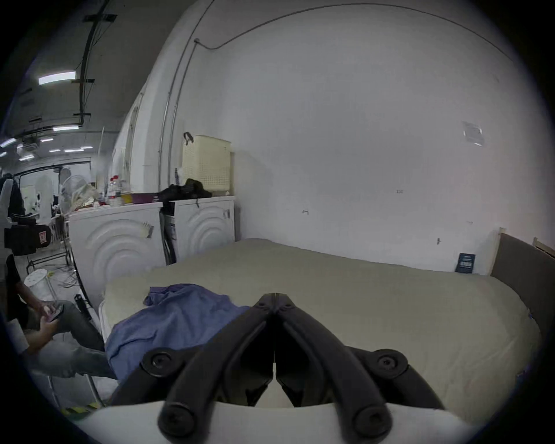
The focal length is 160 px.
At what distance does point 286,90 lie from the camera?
3.600 ft

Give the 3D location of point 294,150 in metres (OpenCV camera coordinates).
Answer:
(0.130, -0.546, 1.164)

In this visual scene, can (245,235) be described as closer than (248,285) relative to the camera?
No

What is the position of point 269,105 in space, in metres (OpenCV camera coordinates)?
(-0.072, -1.018, 1.202)

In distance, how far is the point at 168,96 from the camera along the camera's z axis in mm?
1259

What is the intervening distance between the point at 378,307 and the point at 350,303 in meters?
0.113

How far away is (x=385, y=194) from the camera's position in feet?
2.953

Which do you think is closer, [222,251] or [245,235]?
[222,251]

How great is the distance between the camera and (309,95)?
101.9cm

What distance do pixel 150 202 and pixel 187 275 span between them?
46.6 centimetres

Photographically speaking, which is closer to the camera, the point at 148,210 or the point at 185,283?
the point at 185,283

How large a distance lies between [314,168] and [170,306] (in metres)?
1.147

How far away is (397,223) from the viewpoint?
88.3cm

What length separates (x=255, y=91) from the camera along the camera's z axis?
1.236m

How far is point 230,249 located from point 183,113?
1.772 m

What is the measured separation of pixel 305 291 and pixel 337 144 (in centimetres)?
95.0

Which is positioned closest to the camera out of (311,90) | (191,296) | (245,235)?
(191,296)

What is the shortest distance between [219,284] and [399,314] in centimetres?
73.2

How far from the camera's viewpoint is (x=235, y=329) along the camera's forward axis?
0.218 ft

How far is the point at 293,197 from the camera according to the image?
122.9cm

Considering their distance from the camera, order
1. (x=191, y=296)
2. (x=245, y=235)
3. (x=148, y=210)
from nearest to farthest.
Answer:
1. (x=191, y=296)
2. (x=148, y=210)
3. (x=245, y=235)

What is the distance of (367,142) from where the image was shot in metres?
0.900

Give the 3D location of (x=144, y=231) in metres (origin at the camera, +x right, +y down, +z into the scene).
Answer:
(-0.735, 0.051, 0.717)
